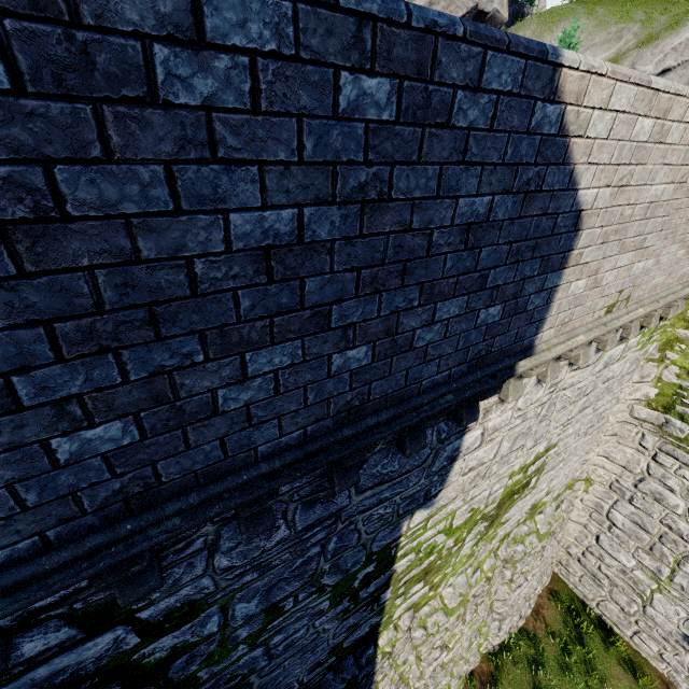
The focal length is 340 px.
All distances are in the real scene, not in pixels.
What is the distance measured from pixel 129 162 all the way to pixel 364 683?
10.5m

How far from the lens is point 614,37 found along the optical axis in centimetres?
3419

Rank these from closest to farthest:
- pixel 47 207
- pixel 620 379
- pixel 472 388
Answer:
pixel 47 207 → pixel 472 388 → pixel 620 379

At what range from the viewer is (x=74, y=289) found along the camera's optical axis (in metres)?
1.37

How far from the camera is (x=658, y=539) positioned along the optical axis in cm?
1080

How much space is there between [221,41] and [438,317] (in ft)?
6.87

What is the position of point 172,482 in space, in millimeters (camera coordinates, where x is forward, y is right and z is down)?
(2068, -1031, 831)

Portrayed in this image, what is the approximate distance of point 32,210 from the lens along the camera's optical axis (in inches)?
47.3

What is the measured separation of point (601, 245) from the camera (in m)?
3.69

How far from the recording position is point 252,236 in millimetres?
1649

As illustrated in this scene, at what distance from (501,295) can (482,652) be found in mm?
14397

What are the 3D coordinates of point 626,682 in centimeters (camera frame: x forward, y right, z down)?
(1144, 935, 1121)

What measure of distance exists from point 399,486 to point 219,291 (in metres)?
4.15

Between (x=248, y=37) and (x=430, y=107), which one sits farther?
(x=430, y=107)

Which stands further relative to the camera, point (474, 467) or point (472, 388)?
point (474, 467)

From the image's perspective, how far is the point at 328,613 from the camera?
561 centimetres

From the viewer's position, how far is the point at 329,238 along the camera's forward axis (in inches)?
74.0

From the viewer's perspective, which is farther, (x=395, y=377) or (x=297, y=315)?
(x=395, y=377)

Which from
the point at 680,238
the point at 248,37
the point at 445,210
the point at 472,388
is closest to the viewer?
the point at 248,37

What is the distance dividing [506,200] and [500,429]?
14.8ft

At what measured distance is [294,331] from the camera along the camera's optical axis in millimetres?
2037

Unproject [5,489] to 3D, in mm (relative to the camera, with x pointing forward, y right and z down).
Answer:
(1575, -1548, 662)

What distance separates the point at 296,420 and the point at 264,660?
16.5 feet
